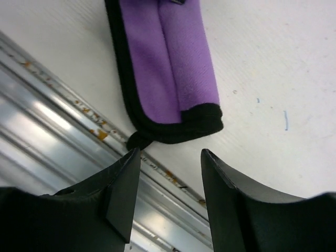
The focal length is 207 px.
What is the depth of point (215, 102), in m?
0.19
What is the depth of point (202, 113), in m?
0.18
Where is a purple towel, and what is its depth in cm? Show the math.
Position in the image: (170, 63)
Edges: (118, 75), (211, 60)
Span in pixels = sqrt((211 - 118)**2 + (75 - 60)**2) = 94 px
True span ~ 8.9 cm
Depth = focal length * true span / span in pixels = 207 * 8.9 / 94 = 19.6 cm
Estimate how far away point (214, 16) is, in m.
0.22
